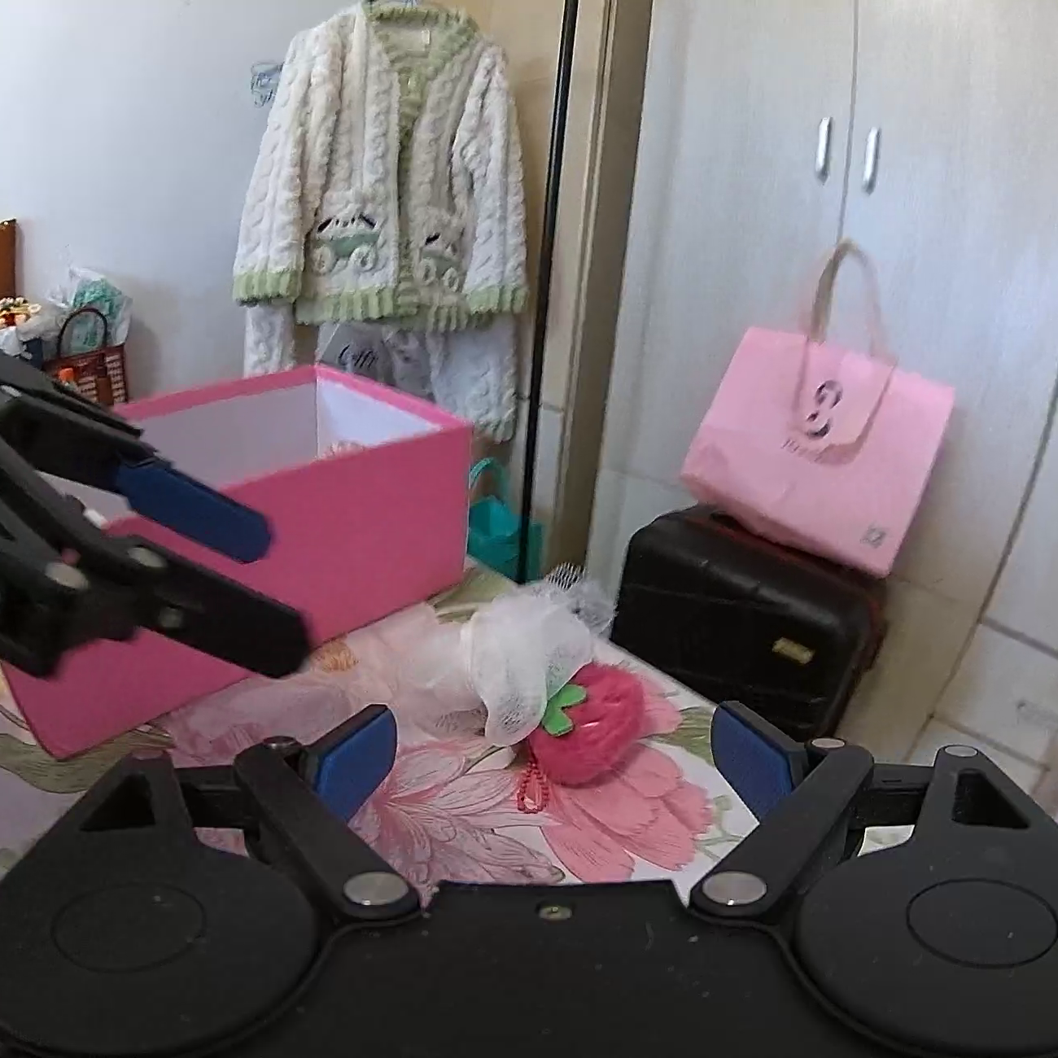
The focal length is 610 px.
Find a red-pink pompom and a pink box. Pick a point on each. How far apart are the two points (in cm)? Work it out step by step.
Red-pink pompom: pixel (609, 718), depth ≈ 25.9 cm
Pink box: pixel (356, 472), depth ≈ 29.8 cm
Gap in the image plane ≈ 17.1 cm
Depth gap = 29.8 - 25.9 = 3.9 cm
Straight-line distance = √(gap in the image plane² + depth gap²) = √(17.1² + 3.9²) = 17.5 cm
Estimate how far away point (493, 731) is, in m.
0.246
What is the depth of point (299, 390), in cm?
45.3
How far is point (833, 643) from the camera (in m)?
0.680
